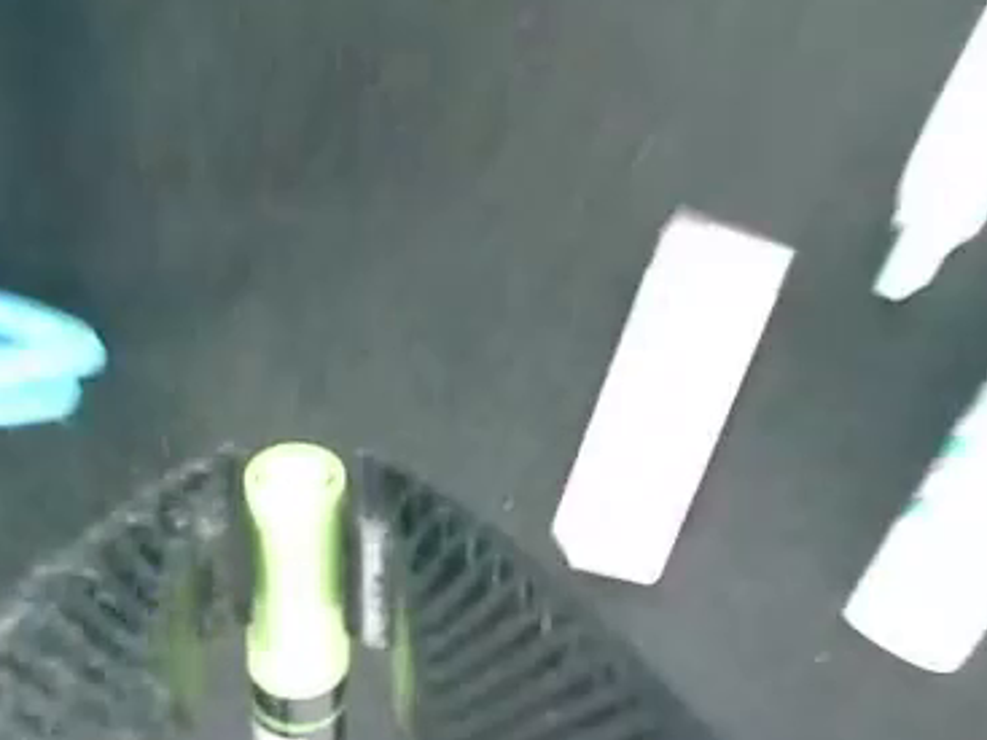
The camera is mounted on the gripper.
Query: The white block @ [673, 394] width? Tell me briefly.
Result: About 2.4 cm.
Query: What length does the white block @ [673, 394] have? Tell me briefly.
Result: Maybe 6.8 cm.
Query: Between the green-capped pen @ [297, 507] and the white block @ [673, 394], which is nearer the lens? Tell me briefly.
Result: Should be the green-capped pen.
